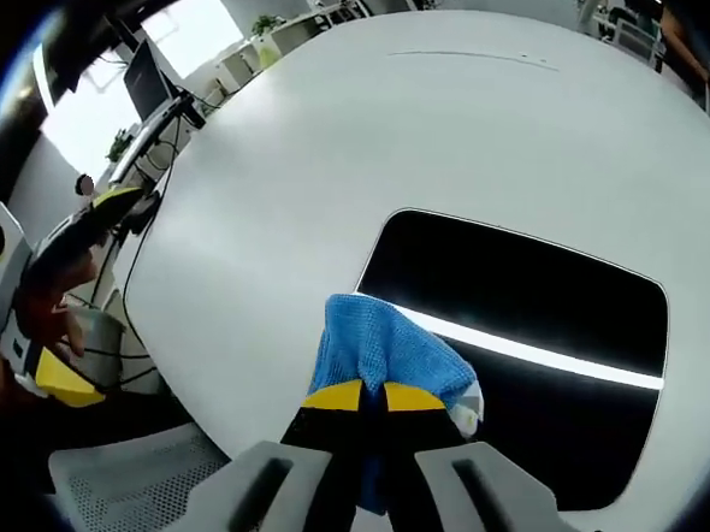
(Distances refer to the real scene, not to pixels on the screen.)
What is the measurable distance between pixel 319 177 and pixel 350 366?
17.4 cm

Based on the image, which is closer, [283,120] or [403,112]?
[403,112]

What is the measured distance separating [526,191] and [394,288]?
0.124 metres

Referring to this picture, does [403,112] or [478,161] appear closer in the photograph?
[478,161]

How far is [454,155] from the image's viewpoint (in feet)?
0.611

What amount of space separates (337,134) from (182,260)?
0.234 meters

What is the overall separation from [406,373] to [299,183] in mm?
195

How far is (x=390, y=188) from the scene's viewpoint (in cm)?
19.1

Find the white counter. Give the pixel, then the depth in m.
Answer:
[320, 157], 0.239 m

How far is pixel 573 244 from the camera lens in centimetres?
12.2

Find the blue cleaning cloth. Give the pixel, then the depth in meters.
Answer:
[380, 353], 0.109 meters

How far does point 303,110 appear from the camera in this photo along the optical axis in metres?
0.311

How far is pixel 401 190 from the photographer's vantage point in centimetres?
18.6

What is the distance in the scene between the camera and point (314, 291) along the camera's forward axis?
172mm

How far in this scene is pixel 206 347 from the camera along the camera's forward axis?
0.185 meters

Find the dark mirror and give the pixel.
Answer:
[525,313]

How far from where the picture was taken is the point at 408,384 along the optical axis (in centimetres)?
10.1

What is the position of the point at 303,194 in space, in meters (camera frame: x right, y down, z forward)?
(-0.046, -0.065, 0.220)

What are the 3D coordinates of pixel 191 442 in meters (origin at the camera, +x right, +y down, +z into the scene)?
(-0.140, 0.150, 0.142)

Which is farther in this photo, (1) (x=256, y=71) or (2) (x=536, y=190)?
(1) (x=256, y=71)
